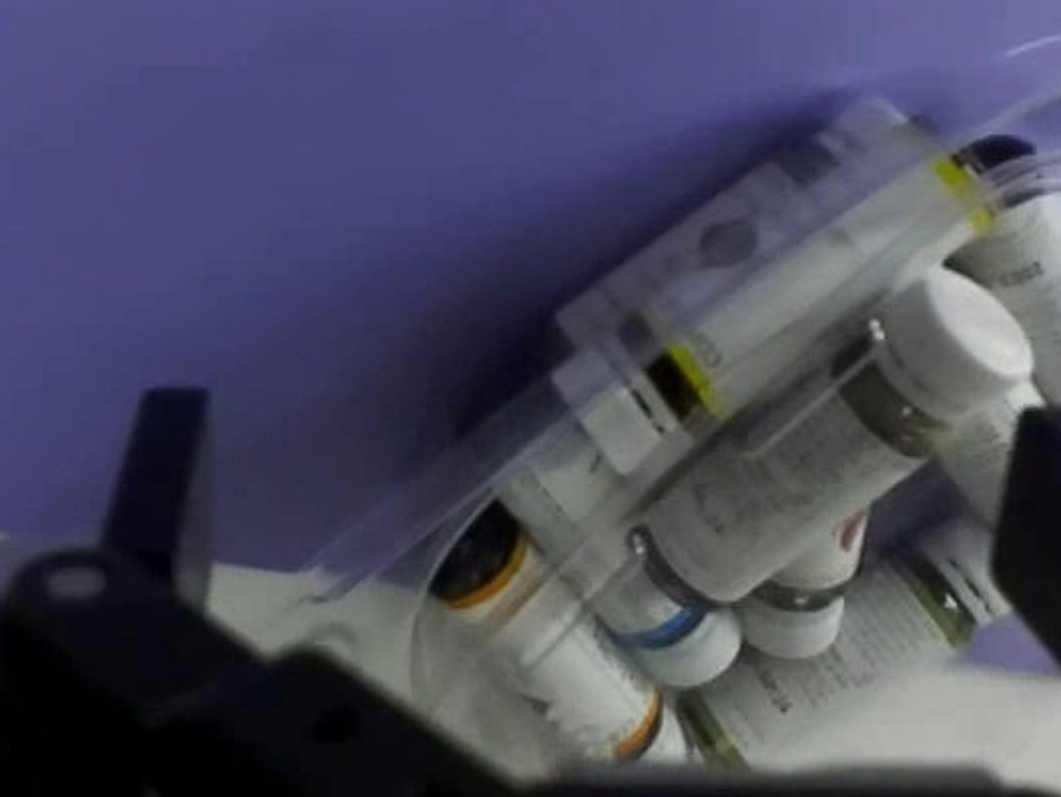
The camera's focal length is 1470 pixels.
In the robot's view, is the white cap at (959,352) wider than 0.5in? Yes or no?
yes
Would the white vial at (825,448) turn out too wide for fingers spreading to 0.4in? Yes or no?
yes
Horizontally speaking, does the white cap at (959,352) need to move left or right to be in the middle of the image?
left
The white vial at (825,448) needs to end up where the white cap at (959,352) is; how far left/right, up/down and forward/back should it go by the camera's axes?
right by 0.6in, up by 0.7in, back by 0.6in
